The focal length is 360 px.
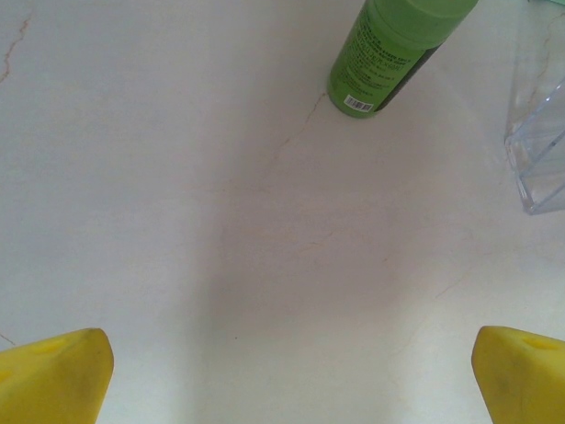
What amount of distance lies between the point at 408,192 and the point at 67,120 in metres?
0.238

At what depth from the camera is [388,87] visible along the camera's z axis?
0.224 metres

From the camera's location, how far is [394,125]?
0.893 feet

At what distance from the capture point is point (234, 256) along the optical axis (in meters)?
0.233

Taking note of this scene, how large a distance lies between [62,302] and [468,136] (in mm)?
305

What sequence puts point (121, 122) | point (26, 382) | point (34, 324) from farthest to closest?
1. point (121, 122)
2. point (34, 324)
3. point (26, 382)

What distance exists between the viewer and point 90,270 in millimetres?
217

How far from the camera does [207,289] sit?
8.89 inches

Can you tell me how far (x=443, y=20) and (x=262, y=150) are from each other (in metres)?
0.131

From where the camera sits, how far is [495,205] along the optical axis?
0.273 meters

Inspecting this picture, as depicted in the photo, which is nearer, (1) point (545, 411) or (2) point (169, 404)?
(1) point (545, 411)

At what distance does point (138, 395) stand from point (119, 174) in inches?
5.29

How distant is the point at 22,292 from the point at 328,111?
228 mm

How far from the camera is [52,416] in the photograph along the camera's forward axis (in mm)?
74

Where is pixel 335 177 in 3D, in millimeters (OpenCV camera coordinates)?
(38, -24, 255)

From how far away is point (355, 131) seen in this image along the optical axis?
0.266 metres

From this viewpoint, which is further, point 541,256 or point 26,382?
point 541,256

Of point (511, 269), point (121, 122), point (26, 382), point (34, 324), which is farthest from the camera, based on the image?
point (511, 269)

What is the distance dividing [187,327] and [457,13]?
0.730 ft

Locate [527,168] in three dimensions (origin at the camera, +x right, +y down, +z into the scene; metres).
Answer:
(0.196, -0.034, 0.284)

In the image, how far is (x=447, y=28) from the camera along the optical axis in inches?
6.93

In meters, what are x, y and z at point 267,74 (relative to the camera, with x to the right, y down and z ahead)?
(-0.011, -0.101, 0.264)

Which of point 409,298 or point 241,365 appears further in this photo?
point 409,298
